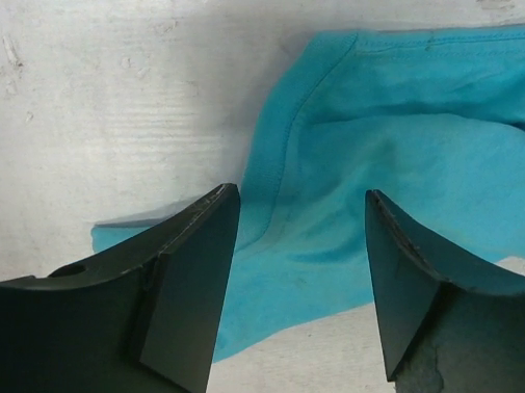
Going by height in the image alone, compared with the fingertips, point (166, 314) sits lower.
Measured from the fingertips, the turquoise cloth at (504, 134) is 3.7 inches away.
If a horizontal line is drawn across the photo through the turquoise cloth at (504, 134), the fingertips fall below it.
